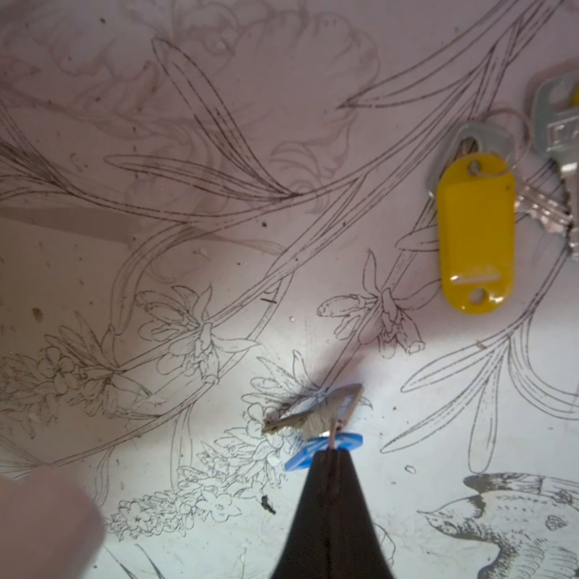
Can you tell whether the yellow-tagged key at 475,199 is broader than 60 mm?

no

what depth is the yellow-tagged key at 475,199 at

That's 99 mm.

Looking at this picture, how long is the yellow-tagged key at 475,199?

Roughly 48 mm.

